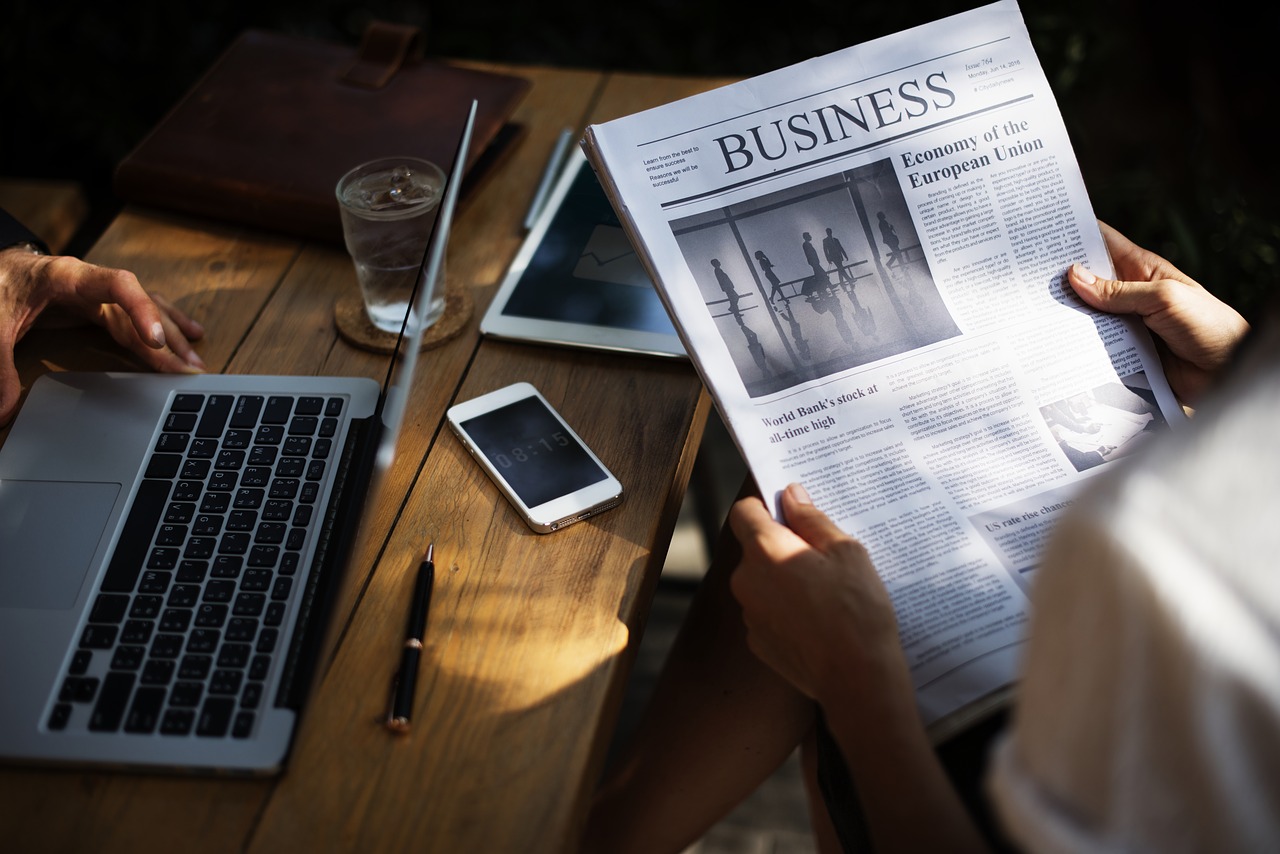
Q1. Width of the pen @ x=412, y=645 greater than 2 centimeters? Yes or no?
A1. no

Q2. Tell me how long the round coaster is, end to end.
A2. around 9.5 centimeters

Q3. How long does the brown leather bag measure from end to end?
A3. around 33.7 centimeters

